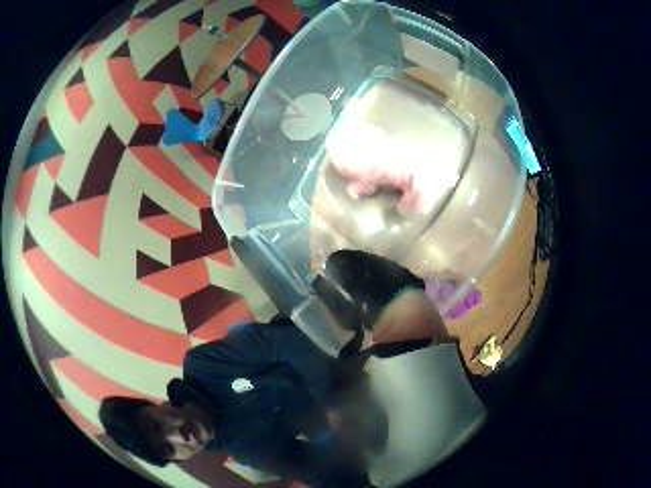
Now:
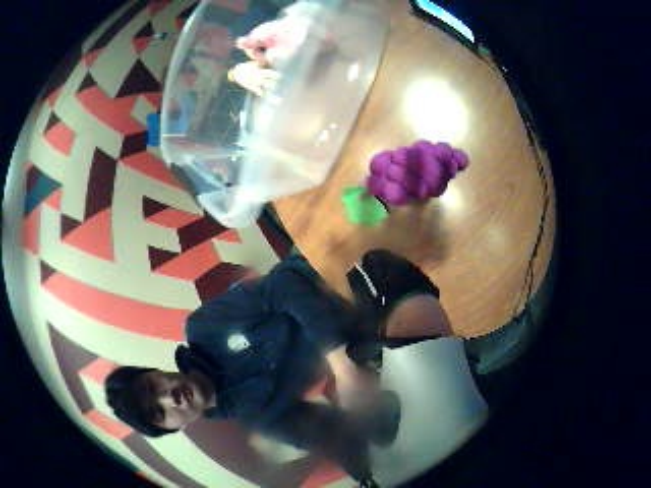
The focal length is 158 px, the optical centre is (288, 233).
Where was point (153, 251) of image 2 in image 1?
[141, 256]
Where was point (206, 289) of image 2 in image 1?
[191, 310]
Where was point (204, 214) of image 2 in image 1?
[201, 229]
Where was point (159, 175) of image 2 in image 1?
[164, 176]
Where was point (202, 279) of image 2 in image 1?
[188, 299]
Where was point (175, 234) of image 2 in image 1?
[168, 245]
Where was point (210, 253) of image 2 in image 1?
[201, 272]
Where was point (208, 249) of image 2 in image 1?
[199, 267]
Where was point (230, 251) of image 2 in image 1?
[221, 273]
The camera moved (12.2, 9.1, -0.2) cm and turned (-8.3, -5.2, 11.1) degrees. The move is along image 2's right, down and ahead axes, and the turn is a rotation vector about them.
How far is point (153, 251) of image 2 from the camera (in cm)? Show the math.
Same point in image 1: (141, 256)
Lens distortion: too large to triangulate
Depth by eye: about 94.8 cm
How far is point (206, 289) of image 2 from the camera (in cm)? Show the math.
Same point in image 1: (191, 310)
Lens distortion: too large to triangulate
Depth by eye: about 102.4 cm
